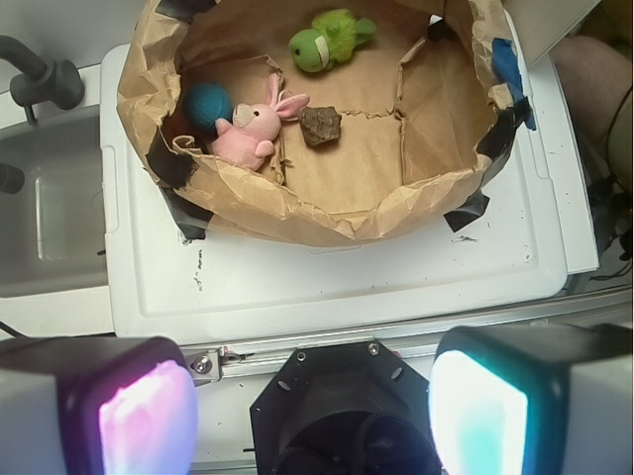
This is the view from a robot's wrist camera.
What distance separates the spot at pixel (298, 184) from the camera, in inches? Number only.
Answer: 11.5
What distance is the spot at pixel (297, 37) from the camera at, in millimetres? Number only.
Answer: 272
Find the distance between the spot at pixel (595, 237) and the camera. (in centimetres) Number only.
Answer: 30.4
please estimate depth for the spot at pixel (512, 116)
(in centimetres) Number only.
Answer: 17.0
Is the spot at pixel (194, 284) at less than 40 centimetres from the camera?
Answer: Yes.
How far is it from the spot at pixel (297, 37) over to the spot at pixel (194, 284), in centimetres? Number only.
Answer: 23.4
